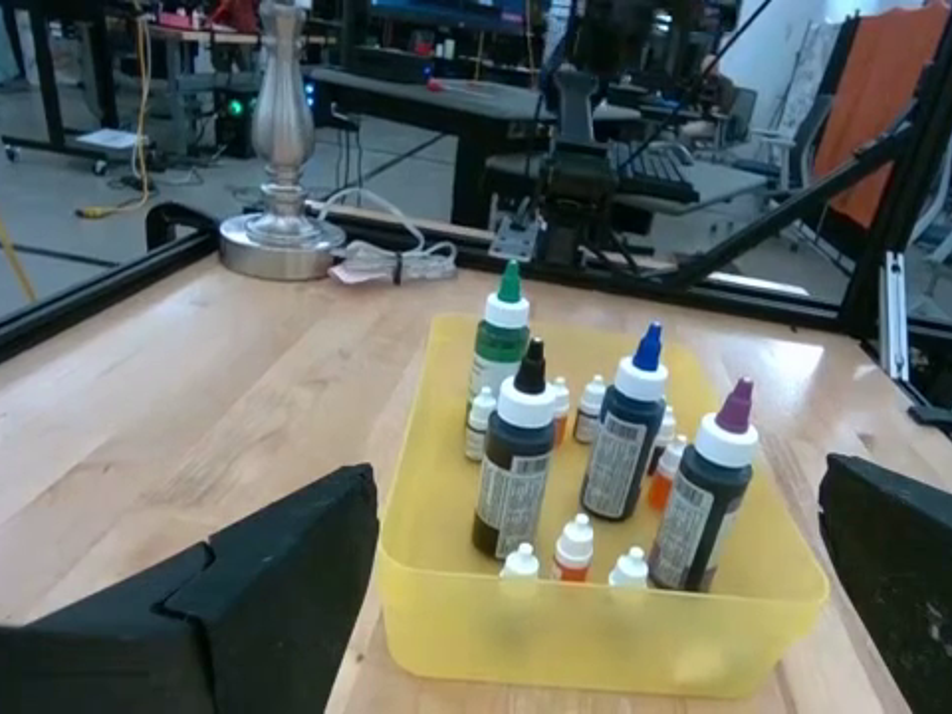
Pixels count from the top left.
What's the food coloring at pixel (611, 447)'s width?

Approximately 0.035 metres.

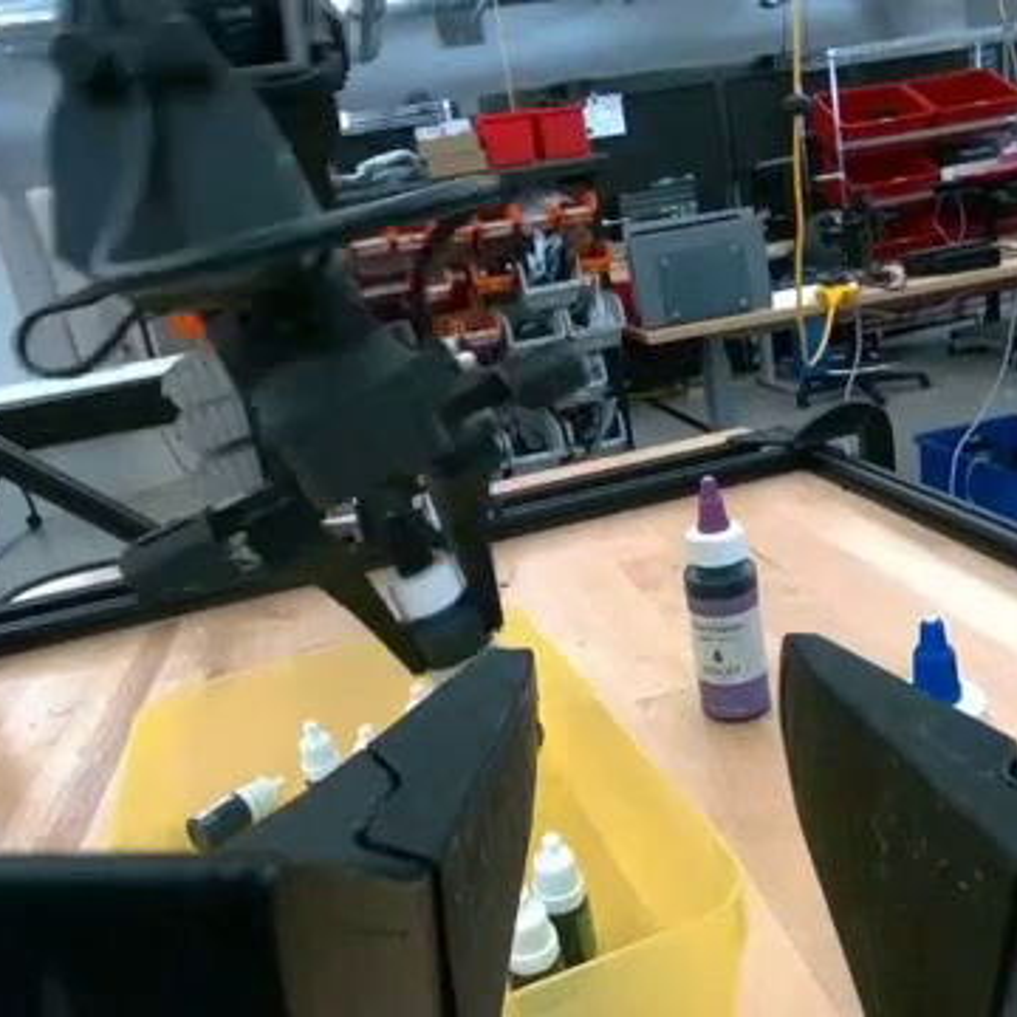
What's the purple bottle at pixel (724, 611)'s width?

Approximately 0.033 metres.

